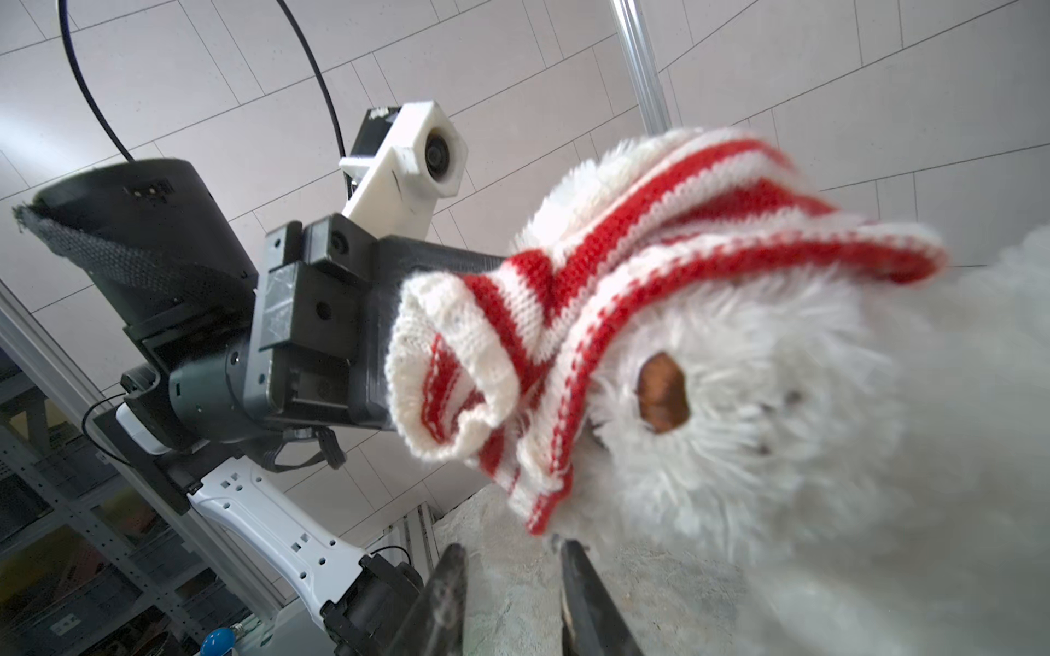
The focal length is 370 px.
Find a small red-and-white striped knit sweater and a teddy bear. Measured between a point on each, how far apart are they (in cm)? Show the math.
Small red-and-white striped knit sweater: at (698, 208), depth ~ 7.8 cm
Teddy bear: at (719, 376), depth ~ 6.3 cm
Offset across the image ~ 3.3 cm
Depth offset = 7.8 - 6.3 = 1.5 cm
Total distance = sqrt(offset across the image**2 + depth offset**2) = sqrt(3.3**2 + 1.5**2) = 3.6 cm
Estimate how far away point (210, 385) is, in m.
0.170
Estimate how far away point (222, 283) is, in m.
0.166
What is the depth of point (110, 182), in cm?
14.3
